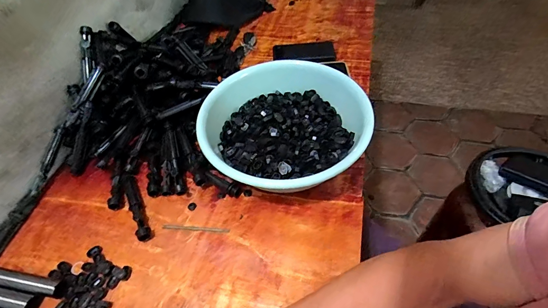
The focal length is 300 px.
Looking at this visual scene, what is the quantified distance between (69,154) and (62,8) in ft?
0.93

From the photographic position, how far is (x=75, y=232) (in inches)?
20.76

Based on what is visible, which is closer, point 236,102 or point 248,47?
point 236,102

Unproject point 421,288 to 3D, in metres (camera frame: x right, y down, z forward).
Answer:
(0.159, 0.144, 0.328)

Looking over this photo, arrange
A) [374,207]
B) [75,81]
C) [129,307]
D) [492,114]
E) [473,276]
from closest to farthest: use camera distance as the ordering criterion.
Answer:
1. [473,276]
2. [129,307]
3. [75,81]
4. [374,207]
5. [492,114]

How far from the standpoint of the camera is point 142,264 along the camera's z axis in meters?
0.48

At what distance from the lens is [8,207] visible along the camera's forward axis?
1.720ft

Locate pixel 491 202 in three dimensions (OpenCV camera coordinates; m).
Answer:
(0.410, 0.092, 0.575)

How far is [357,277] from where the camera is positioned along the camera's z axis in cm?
35.7

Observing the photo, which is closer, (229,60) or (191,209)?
(191,209)

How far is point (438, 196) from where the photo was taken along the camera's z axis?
120.3 cm

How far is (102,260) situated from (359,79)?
2.053ft

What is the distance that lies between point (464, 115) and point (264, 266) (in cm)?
139.1

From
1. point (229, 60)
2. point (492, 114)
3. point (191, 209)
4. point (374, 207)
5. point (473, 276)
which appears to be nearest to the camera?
point (473, 276)

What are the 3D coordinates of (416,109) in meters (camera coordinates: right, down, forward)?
(0.702, -0.217, 1.501)

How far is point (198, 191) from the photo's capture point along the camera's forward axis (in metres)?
0.56

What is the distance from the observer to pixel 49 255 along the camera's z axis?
0.50 metres

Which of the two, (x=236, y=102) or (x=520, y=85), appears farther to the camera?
(x=520, y=85)

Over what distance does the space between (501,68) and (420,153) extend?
702mm

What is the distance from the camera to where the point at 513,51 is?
1.62 metres

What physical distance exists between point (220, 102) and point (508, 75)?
1.60 meters

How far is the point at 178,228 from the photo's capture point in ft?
1.69

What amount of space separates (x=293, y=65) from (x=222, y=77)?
215 millimetres
